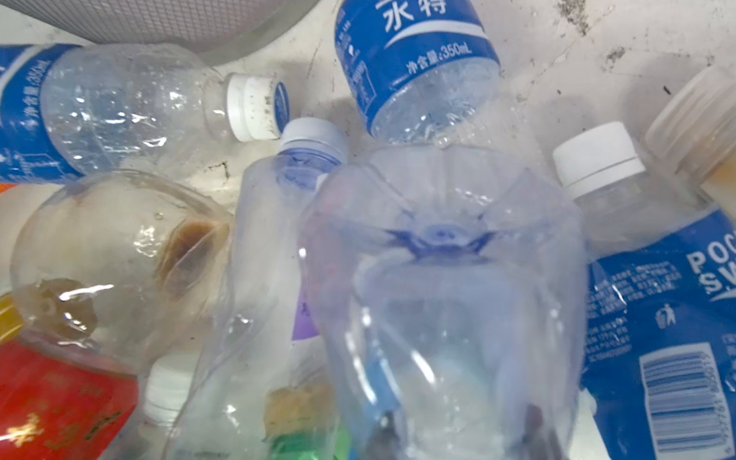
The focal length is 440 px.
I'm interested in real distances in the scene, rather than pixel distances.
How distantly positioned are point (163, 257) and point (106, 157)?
0.050 metres

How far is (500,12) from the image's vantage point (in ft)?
0.684

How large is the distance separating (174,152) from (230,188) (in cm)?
3.8

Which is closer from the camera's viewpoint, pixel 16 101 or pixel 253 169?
pixel 253 169

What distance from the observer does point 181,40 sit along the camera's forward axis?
0.243m

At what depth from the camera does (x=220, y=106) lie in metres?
0.219

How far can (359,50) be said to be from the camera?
0.573 feet

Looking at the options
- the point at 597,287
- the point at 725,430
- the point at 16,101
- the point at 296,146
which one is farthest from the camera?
the point at 16,101

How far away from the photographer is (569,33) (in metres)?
0.194

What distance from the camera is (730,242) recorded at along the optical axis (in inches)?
4.82

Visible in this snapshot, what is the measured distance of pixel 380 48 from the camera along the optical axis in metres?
0.167

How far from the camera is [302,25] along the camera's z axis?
0.252 meters

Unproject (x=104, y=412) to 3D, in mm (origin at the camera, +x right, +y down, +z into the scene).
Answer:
(-98, 65, 204)

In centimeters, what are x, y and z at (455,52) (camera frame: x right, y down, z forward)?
(3.4, -6.4, 15.9)

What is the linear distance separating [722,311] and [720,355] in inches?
0.48

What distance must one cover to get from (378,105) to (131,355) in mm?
145

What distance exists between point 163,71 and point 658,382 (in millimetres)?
232

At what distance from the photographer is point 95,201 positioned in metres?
0.215

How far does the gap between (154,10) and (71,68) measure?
4.2 centimetres

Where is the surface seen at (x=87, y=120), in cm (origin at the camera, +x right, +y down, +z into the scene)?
(-12.0, -4.7, 21.9)

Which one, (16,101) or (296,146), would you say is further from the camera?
(16,101)

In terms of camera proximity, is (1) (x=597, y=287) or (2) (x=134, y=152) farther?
(2) (x=134, y=152)

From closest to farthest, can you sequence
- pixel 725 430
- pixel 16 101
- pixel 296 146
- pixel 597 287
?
pixel 725 430 < pixel 597 287 < pixel 296 146 < pixel 16 101
